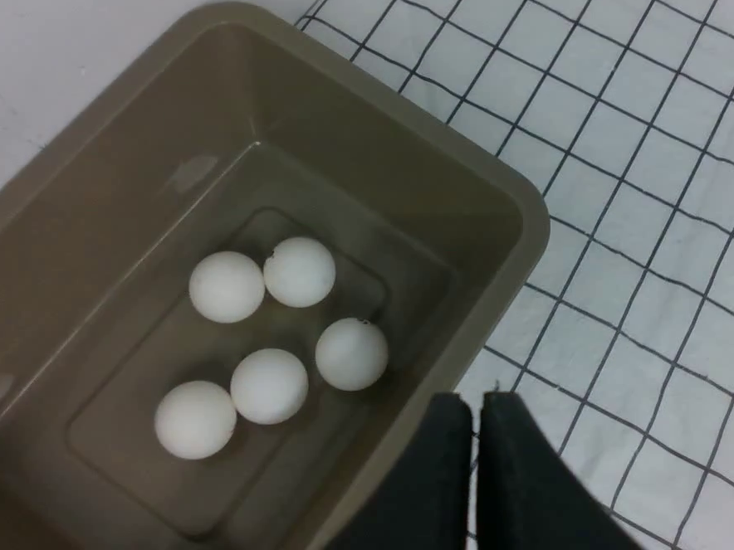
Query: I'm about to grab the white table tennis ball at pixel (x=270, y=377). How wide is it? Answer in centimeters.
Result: 3.9 cm.
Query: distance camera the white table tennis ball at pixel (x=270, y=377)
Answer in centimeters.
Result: 38.6 cm.
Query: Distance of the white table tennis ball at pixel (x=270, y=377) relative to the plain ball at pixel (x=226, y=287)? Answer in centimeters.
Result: 5.5 cm.
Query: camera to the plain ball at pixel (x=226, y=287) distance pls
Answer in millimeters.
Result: 400 mm.
